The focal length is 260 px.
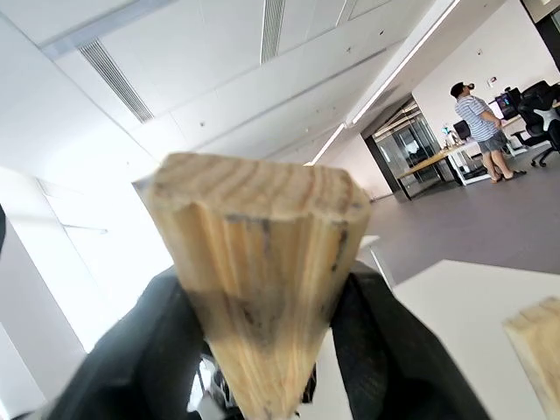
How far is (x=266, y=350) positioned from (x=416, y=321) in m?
0.05

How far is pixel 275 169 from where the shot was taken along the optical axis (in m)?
0.07

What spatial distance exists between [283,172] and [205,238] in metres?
0.03

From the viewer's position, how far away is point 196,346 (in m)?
0.08

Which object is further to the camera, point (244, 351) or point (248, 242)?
point (244, 351)

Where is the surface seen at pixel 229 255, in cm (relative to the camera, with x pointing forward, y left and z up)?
(6.3, 1.1, -0.5)

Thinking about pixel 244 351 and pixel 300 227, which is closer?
pixel 300 227

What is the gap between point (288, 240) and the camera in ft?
0.20

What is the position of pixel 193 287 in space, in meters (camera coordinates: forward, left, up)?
(0.070, 0.022, -0.014)

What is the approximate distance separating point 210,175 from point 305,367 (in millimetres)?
77

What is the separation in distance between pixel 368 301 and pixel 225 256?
0.122 feet

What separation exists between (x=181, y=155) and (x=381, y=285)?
0.207 ft

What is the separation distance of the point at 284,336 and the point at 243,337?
0.01 m

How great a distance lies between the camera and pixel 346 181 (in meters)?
0.07

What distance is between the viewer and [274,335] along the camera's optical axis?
81 mm

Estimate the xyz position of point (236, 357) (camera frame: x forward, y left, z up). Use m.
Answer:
(0.091, 0.013, -0.043)

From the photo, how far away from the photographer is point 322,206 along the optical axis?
0.06 metres

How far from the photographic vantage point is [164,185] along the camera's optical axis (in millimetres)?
62

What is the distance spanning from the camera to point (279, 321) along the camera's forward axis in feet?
0.25

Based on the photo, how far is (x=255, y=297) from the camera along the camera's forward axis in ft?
0.23

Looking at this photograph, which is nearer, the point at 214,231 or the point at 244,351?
the point at 214,231
